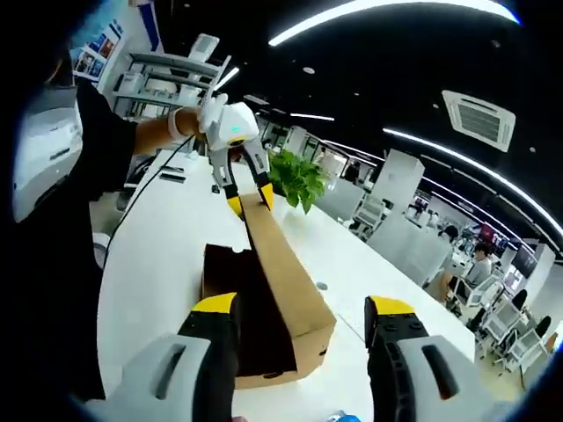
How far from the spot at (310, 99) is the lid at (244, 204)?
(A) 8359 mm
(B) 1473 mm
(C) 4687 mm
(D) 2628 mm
C

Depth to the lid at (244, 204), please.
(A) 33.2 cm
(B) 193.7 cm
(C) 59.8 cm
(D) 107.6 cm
A

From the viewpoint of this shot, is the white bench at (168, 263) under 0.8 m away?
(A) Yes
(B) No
A

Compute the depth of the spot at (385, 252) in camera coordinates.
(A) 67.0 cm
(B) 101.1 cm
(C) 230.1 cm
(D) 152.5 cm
B

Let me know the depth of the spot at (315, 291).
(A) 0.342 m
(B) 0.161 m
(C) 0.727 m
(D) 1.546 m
B

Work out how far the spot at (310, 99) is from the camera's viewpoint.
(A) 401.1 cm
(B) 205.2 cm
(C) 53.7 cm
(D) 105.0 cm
A

